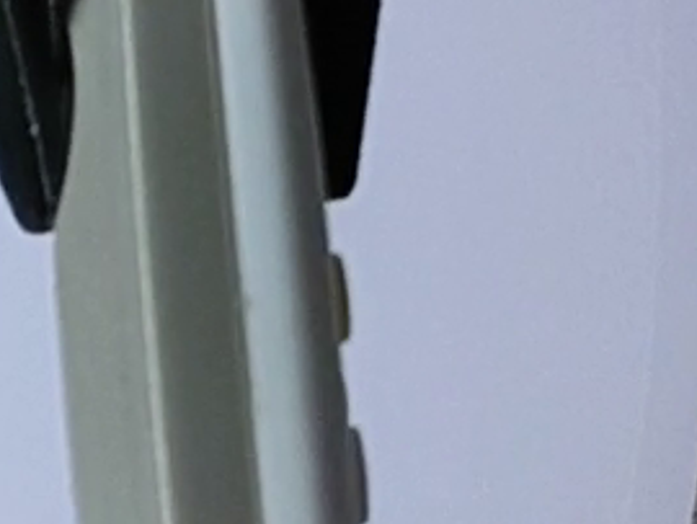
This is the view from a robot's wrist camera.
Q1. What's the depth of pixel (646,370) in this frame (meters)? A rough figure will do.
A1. 0.63 meters

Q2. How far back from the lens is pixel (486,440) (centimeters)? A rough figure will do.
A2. 64 centimeters

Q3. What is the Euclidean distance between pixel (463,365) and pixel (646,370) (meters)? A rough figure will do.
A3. 0.14 meters

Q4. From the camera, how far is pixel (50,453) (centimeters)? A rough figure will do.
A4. 66 centimeters

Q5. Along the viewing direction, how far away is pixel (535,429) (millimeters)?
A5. 640 millimeters

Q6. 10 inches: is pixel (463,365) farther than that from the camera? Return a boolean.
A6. True

